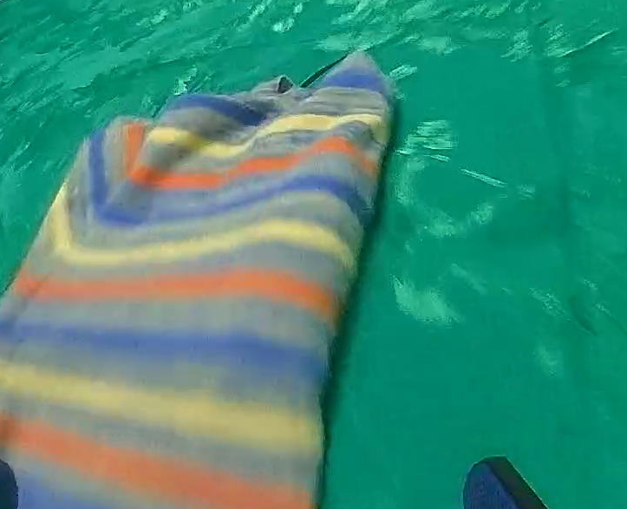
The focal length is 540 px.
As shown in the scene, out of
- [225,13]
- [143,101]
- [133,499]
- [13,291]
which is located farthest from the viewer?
[225,13]

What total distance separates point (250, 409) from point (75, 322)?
0.344 feet

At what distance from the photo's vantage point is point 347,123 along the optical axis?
0.843ft

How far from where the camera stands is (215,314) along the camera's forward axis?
0.200 meters

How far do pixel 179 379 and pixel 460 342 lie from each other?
10.6 cm

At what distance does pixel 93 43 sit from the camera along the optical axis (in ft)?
1.816

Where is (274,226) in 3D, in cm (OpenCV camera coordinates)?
(-1.6, -1.1, 21.9)

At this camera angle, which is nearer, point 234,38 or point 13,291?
point 13,291

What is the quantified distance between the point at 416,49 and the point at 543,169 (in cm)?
13.5

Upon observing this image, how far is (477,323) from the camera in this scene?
19.8cm

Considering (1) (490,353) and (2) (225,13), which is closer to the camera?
(1) (490,353)

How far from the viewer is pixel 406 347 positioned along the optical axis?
199 millimetres

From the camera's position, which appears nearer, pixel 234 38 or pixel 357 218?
pixel 357 218

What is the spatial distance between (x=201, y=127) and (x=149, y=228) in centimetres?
7.1

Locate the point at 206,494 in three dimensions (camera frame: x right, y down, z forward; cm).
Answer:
(-3.5, 8.1, 16.7)

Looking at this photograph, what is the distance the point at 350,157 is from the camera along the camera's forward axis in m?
0.242

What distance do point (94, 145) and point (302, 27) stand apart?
187 mm

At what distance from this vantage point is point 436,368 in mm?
190

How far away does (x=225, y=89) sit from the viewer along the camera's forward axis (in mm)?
366

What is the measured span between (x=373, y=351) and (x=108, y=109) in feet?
1.058

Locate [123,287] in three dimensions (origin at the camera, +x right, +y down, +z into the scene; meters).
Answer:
(-0.086, 0.014, 0.232)

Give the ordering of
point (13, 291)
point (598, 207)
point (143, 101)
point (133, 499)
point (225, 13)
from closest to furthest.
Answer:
point (133, 499) → point (598, 207) → point (13, 291) → point (143, 101) → point (225, 13)

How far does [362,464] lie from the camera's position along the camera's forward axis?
0.174 meters
